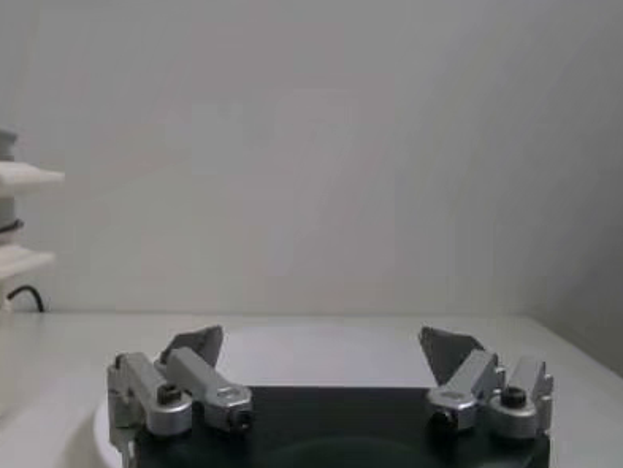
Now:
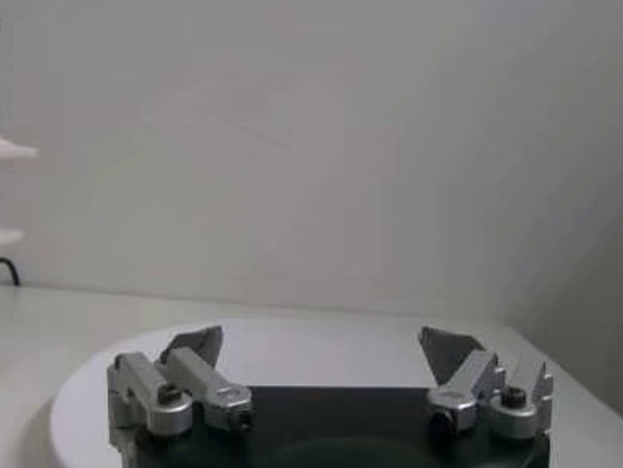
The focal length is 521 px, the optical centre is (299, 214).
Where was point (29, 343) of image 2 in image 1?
[61, 365]
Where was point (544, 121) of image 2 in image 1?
[547, 113]
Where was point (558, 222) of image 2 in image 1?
[569, 211]
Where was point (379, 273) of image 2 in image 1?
[396, 274]
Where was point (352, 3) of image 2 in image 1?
[350, 13]
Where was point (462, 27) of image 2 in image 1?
[458, 28]
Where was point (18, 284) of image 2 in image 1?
[43, 311]
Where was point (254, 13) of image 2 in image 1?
[256, 30]
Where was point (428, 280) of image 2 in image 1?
[445, 277]
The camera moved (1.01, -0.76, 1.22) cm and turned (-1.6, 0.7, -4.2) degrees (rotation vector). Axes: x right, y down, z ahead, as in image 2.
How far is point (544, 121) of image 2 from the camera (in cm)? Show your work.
Same point in image 1: (547, 113)
Lens distortion: small
With the camera's turn undone = (547, 113) rotated by (1.6, -0.7, 4.2) degrees = (548, 117)
Shift in x = 548 − 544 = 4 px, too small to triangulate
Estimated depth ≈ 64.7 cm
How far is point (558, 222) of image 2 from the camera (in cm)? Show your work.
Same point in image 1: (569, 211)
Lens distortion: small
With the camera's turn undone = (569, 211) rotated by (1.6, -0.7, 4.2) degrees = (561, 216)
Shift in y = 216 − 222 = -6 px, too small to triangulate
Estimated depth ≈ 66.8 cm
